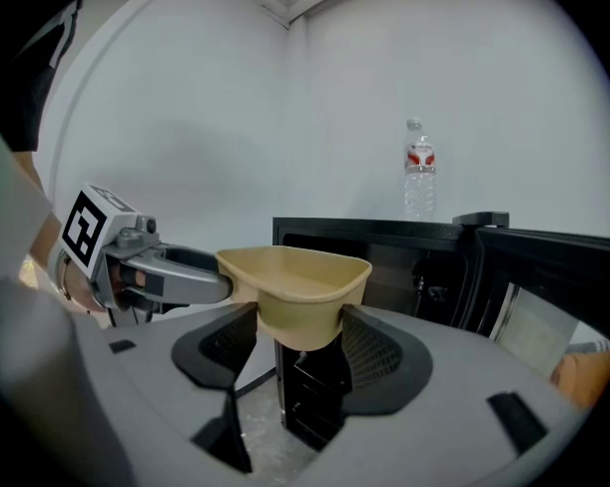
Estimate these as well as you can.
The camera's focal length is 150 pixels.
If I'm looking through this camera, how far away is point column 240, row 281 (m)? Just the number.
0.104
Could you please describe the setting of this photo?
It is an indoor corner with plain white walls.
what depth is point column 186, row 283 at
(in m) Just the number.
0.100
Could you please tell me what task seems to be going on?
Gripping and moving an object
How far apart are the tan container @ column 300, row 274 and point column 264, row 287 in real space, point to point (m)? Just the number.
0.090
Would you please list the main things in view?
In view are a pale yellow container, gripper fingers, a clear bottle with a red and white label, a black cabinet-like unit with an open door, and a white block with a black square marker.
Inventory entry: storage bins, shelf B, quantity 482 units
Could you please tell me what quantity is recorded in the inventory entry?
The recorded quantity is 482 units.
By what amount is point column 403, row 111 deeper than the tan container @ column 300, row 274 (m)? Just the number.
0.196
